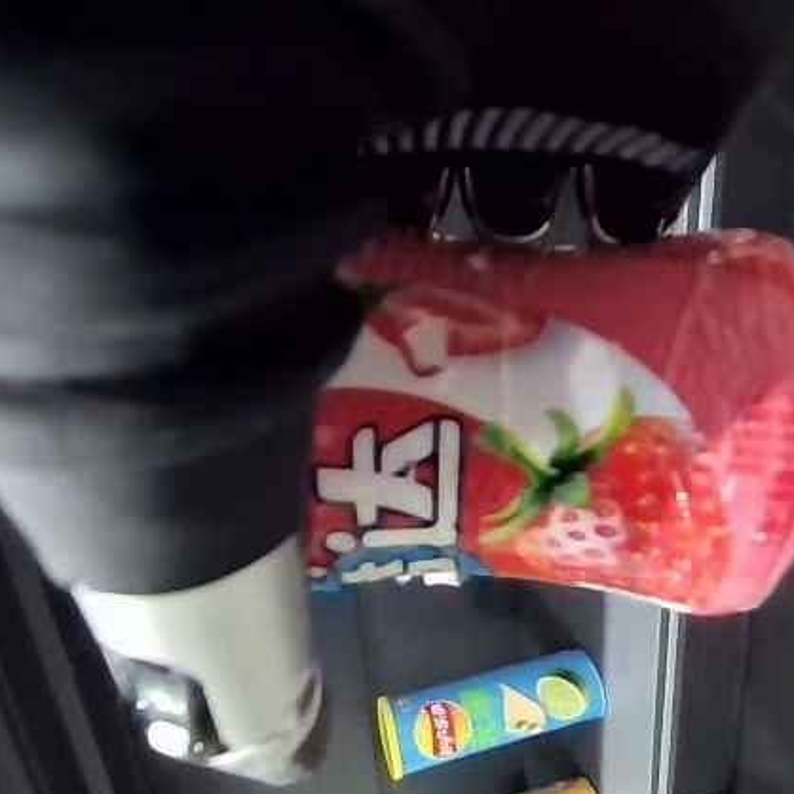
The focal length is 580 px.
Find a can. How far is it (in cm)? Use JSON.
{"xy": [441, 724], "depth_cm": 49.6}
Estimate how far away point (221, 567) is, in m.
0.065
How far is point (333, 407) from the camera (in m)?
0.082
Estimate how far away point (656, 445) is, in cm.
8.0
